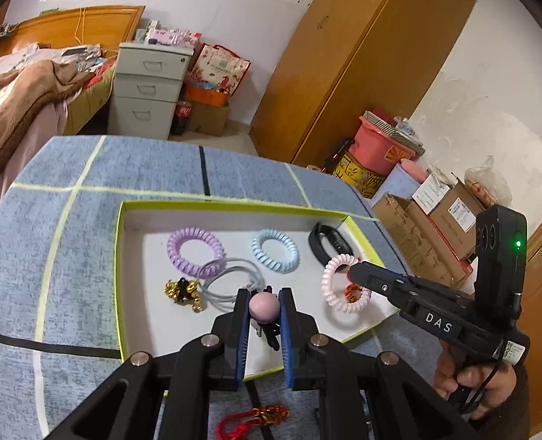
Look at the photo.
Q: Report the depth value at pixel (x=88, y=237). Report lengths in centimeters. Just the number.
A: 15.6
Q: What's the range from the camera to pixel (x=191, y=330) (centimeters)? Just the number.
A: 14.7
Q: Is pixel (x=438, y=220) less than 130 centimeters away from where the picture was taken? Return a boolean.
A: true
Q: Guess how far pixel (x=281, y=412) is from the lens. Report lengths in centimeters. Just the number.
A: 12.2
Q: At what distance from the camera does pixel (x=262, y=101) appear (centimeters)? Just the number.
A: 159.3
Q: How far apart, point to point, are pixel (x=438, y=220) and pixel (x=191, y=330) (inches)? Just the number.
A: 39.3
